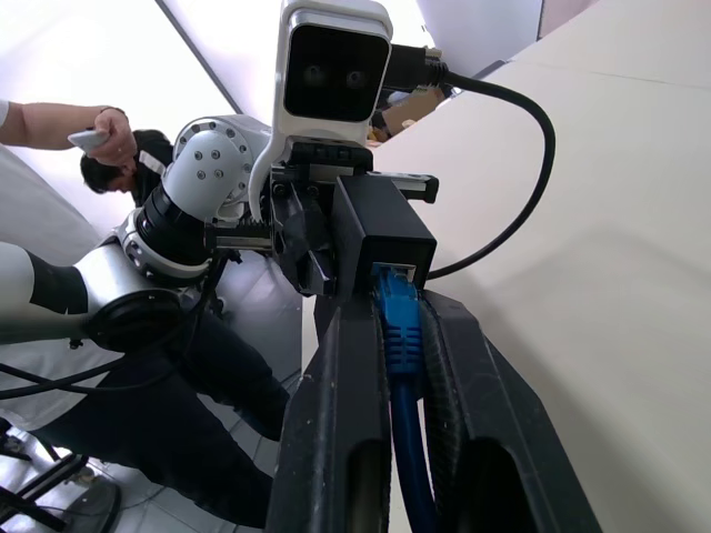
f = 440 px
The camera sees the spot at pixel (97, 284) at a depth of 298 mm.
The estimated depth of the spot at pixel (617, 301) from the camera is 243 mm.
The distance of the spot at pixel (617, 301) from the spot at pixel (234, 209) is about 237 mm.
The depth of the spot at pixel (184, 224) is 287 mm.
The depth gap between the spot at pixel (630, 453) and the farther spot at pixel (236, 199) is 94 mm.
Comparing the spot at pixel (330, 39) and the spot at pixel (234, 209), the more distant object is the spot at pixel (234, 209).
The actual distance between the spot at pixel (236, 199) and the spot at pixel (97, 284) is close to 116 mm.
